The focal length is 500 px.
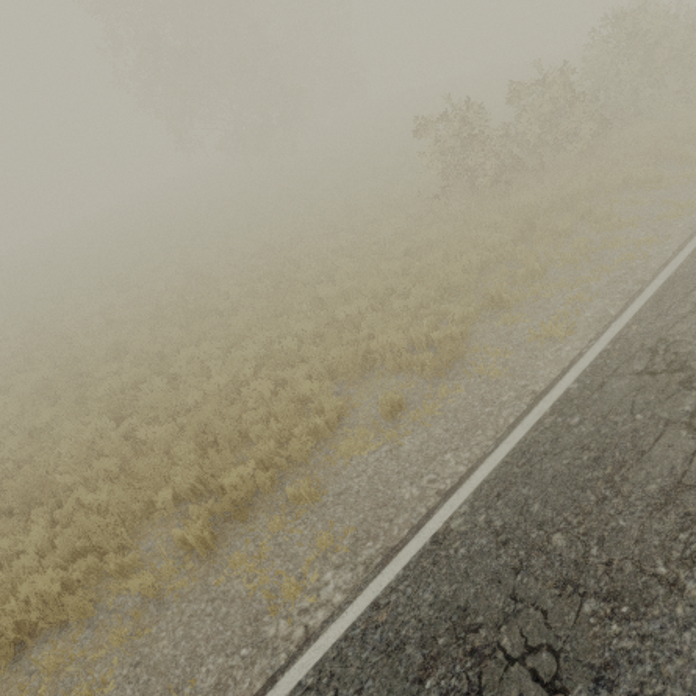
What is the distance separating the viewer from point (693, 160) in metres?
13.1

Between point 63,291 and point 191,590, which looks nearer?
point 191,590

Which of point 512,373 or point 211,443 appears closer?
point 512,373

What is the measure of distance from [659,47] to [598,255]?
36.8ft

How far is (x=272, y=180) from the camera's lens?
29050mm

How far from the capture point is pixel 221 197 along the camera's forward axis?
96.8ft

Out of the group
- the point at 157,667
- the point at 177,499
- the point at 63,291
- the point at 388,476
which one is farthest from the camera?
the point at 63,291

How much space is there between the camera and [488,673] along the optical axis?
3824 millimetres

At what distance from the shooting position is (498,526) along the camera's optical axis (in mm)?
5101

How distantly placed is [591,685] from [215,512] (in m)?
5.01

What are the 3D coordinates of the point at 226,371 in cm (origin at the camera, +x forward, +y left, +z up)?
(1018, 249, -51)

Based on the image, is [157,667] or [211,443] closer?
[157,667]

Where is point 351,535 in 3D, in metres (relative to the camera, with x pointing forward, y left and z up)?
(5.79, -0.04, -2.26)

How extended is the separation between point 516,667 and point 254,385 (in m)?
6.24

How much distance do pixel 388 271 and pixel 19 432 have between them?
9.35 m

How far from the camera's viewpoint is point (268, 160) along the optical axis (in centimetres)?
3296

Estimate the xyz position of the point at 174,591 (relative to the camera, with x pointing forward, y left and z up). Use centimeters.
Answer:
(581, 213, -300)

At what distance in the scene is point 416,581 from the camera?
15.8 feet

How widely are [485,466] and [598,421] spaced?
146 centimetres

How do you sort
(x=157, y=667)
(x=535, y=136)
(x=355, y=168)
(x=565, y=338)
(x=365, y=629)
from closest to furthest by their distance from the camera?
(x=365, y=629), (x=157, y=667), (x=565, y=338), (x=535, y=136), (x=355, y=168)

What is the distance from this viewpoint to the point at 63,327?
16278mm

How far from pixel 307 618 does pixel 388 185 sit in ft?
57.5
